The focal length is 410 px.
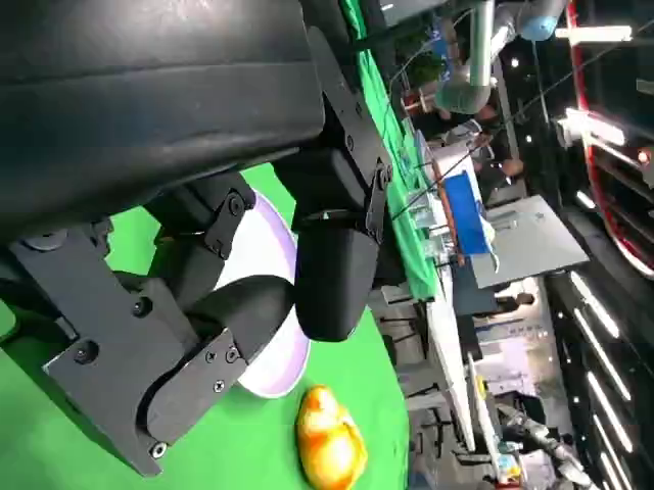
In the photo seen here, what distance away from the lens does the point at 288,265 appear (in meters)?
0.464

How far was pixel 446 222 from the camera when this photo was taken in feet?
4.657

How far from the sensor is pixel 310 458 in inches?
14.61

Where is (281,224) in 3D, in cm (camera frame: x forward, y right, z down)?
(44.7, -5.6, -2.5)

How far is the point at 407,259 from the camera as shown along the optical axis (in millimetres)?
1364

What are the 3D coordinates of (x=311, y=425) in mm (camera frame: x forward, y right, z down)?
(385, -20, 172)

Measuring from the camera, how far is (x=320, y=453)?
37.1 centimetres

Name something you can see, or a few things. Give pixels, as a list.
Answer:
- plate (281, 369)

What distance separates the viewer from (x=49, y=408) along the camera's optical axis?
18.6 cm

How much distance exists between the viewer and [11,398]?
173 millimetres

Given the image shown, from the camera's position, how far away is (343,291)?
0.126 metres
